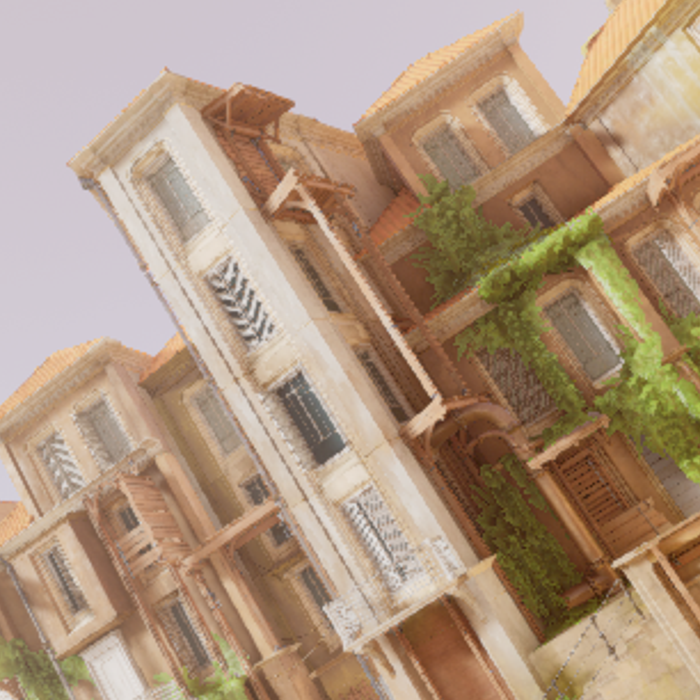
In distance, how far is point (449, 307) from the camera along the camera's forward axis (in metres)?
21.0

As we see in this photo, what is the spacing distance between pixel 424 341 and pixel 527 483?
5.05 meters

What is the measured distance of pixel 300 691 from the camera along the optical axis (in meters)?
21.8

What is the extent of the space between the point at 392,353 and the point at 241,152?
7337 millimetres

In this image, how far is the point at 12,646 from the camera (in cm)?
2509

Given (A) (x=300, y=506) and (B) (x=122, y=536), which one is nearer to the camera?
(A) (x=300, y=506)

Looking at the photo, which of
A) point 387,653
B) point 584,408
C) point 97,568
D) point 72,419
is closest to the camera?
point 387,653

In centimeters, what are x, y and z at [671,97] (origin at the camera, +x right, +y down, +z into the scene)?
(942, -717, 2233)

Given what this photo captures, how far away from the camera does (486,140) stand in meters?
25.3

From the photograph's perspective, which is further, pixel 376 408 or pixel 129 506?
pixel 129 506

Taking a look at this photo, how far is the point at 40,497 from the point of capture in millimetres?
26314

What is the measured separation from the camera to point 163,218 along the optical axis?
22.7 m

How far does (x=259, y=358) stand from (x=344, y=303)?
129 inches

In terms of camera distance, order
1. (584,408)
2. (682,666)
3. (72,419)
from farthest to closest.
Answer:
(72,419) > (584,408) > (682,666)

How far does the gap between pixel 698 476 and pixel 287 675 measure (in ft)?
44.7

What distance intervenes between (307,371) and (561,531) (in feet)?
26.5

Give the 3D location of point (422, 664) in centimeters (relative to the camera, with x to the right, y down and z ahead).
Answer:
(180, 797, 1737)

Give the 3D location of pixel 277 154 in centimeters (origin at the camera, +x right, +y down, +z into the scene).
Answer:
(-229, -616, 2576)

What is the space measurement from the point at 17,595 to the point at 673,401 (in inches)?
901

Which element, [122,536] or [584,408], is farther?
[122,536]

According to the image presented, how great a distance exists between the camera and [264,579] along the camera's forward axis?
82.0 ft

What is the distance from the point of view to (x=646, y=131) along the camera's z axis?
2296 cm

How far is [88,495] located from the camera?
25644 millimetres
